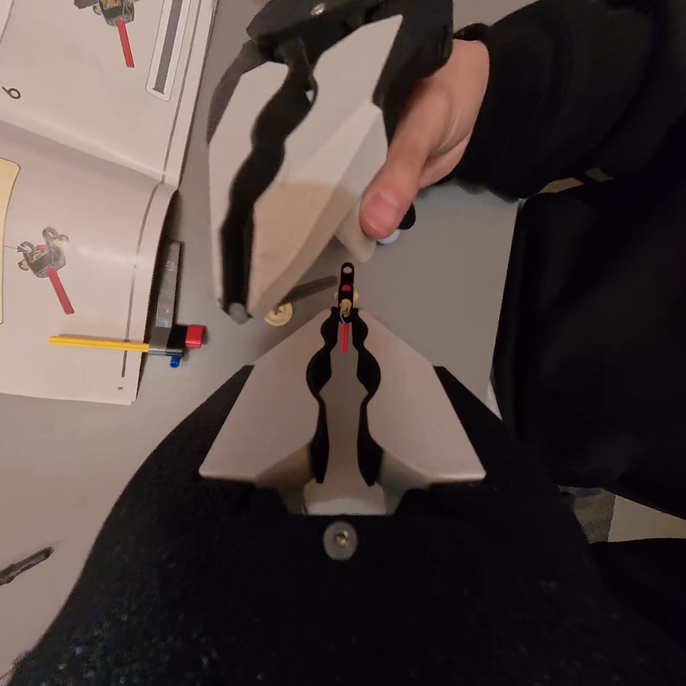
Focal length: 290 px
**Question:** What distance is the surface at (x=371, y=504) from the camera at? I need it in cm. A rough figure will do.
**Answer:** Relative to the camera, the surface at (x=371, y=504) sits at a depth of 24 cm.

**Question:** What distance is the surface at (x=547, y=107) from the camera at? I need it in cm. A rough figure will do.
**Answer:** Relative to the camera, the surface at (x=547, y=107) sits at a depth of 19 cm.

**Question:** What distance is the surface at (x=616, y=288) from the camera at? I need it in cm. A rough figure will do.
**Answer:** Relative to the camera, the surface at (x=616, y=288) sits at a depth of 24 cm.

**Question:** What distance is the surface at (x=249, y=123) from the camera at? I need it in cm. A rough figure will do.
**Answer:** Relative to the camera, the surface at (x=249, y=123) sits at a depth of 9 cm.

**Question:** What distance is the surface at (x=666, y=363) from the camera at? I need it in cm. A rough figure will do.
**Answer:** Relative to the camera, the surface at (x=666, y=363) sits at a depth of 22 cm.

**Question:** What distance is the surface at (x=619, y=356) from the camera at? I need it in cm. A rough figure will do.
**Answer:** Relative to the camera, the surface at (x=619, y=356) sits at a depth of 24 cm.

